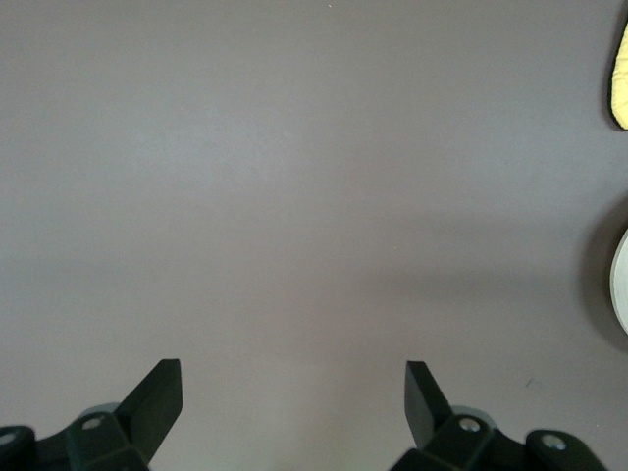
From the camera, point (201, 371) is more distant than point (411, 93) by 9 centimetres.
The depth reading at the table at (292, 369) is 65 centimetres.
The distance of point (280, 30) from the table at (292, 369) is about 55 centimetres.
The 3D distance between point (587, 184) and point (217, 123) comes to 58 centimetres.
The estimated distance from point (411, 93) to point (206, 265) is 43 centimetres.
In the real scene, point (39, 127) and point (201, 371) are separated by 49 centimetres, point to point.
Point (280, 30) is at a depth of 57 centimetres.
